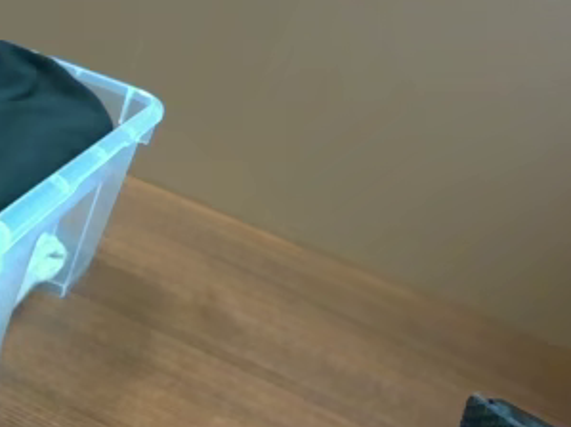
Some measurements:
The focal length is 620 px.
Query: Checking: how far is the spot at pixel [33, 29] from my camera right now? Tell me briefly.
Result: Roughly 59.0 cm from the viewpoint.
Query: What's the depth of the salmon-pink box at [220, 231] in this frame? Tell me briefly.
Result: I can't tell, because I don't see any salmon-pink box.
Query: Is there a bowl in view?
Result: nope
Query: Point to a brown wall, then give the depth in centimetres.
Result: [430, 48], 56.4 cm
